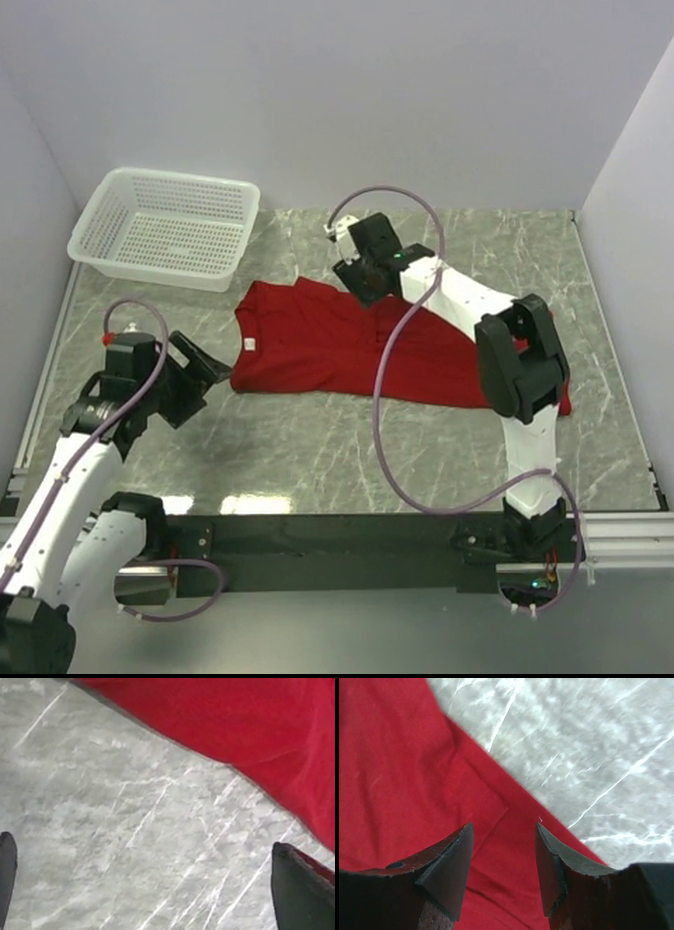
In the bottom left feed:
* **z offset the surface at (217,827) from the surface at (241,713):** 6.5 centimetres.
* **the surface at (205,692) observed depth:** 27.8 centimetres.
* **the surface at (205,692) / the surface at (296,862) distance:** 17.2 centimetres.
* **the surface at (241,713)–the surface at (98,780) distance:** 9.8 centimetres.
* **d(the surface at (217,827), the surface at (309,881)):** 25.9 centimetres.
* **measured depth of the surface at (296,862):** 12.4 centimetres.
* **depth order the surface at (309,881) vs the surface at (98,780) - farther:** The surface at (98,780).
